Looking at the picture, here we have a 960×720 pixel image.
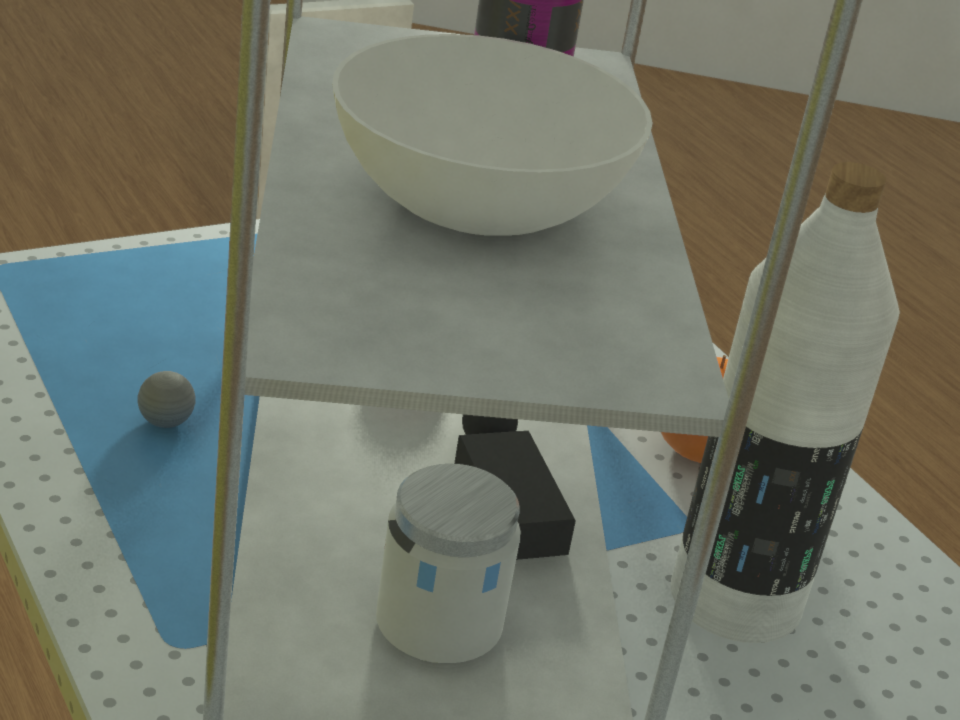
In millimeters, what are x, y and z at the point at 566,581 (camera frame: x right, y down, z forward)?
(56, 142, 1032)

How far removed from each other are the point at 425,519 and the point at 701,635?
0.729ft

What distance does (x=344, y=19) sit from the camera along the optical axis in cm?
256.3

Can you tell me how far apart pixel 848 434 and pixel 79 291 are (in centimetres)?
62.6

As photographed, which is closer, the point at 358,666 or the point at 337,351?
the point at 337,351

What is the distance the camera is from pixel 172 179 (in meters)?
3.205

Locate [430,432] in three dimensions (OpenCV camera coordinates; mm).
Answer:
(-35, 52, 1149)

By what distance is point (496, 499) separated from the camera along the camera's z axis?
3.062ft

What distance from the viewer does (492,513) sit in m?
0.922

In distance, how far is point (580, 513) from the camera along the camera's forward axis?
1093 mm

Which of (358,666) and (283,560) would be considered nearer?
(358,666)

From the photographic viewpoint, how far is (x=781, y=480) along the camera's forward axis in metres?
0.952

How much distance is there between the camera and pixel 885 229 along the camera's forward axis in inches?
135.62

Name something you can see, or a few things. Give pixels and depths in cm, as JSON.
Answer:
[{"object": "bowl", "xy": [488, 126], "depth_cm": 97.0}, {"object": "ball", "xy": [166, 399], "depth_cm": 110.3}]

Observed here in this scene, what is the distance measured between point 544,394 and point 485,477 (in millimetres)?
189

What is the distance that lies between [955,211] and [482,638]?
2867 millimetres

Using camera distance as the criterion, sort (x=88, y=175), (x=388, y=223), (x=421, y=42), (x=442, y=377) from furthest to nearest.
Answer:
(x=88, y=175)
(x=421, y=42)
(x=388, y=223)
(x=442, y=377)

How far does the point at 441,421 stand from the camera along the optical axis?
45.74 inches
